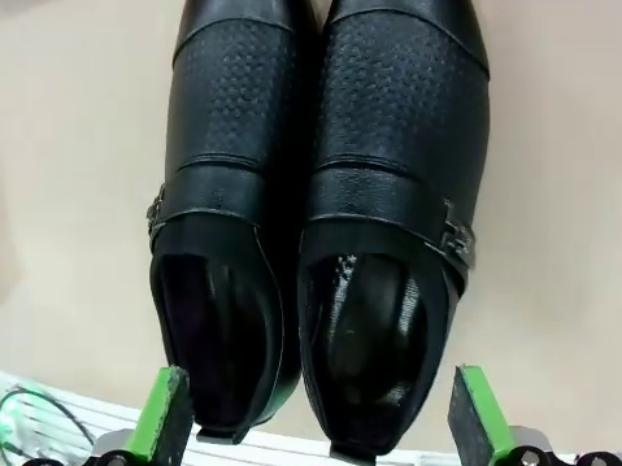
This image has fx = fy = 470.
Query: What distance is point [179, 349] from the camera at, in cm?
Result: 21.5 cm
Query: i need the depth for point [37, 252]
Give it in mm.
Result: 335 mm
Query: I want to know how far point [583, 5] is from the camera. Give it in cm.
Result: 20.9 cm
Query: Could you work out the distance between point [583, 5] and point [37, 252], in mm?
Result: 417 mm
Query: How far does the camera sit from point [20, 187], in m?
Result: 0.322 m
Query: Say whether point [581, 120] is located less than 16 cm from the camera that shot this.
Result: no
